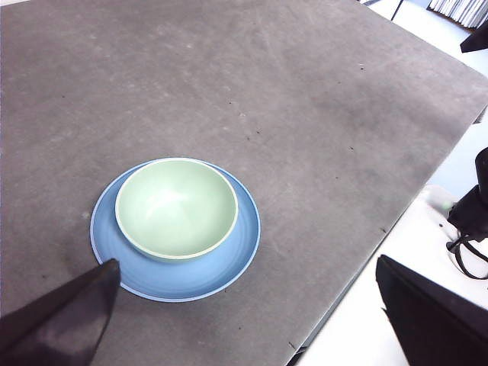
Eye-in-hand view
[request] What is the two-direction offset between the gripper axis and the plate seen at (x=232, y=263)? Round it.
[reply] Left: 2 cm; down: 17 cm.
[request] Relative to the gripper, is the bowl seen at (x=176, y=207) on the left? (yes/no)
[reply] Yes.
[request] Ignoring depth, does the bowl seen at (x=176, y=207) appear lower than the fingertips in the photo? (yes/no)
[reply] No.
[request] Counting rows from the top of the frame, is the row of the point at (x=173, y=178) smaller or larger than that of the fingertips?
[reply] Smaller.
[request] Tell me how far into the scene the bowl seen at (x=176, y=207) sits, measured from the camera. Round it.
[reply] 46 cm.
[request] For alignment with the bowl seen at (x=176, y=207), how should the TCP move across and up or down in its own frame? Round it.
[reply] Left: 10 cm; down: 12 cm.
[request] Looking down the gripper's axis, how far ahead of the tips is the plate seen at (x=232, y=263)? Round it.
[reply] 25 cm.
